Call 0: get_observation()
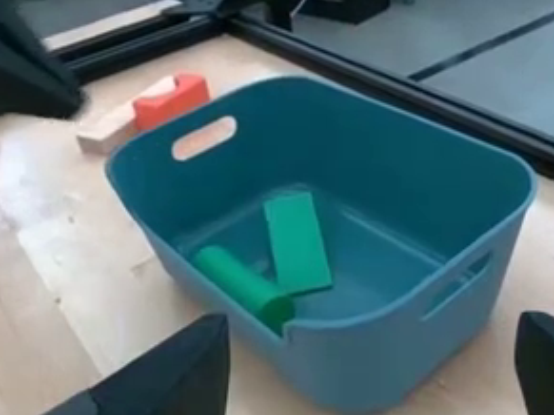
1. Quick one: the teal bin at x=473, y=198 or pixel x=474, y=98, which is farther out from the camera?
The more distant is pixel x=474, y=98.
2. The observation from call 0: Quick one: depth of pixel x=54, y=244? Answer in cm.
Pixel x=54, y=244 sits about 41.7 cm away.
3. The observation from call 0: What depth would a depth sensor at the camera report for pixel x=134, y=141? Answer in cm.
The depth is 35.2 cm.
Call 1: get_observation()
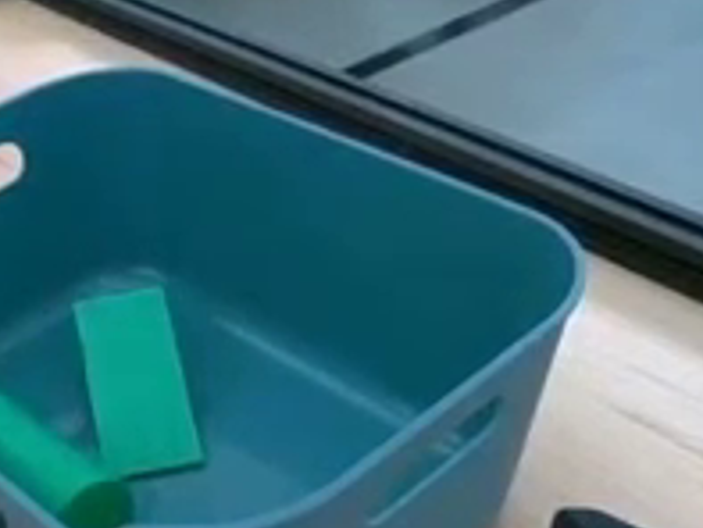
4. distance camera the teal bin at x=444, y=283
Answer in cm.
I'd estimate 32.9 cm.
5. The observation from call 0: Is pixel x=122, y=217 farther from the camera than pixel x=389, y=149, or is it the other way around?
Pixel x=122, y=217.
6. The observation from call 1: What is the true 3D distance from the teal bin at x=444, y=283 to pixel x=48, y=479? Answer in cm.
12.1 cm or so.
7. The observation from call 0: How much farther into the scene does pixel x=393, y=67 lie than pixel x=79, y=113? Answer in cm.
Roughly 224.7 cm farther from the camera.
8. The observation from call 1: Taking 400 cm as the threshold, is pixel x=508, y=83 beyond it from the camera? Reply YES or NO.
NO
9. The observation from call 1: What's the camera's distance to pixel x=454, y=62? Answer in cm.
Estimated at 253.4 cm.
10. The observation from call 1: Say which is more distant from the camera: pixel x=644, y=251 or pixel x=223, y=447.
I think pixel x=644, y=251.
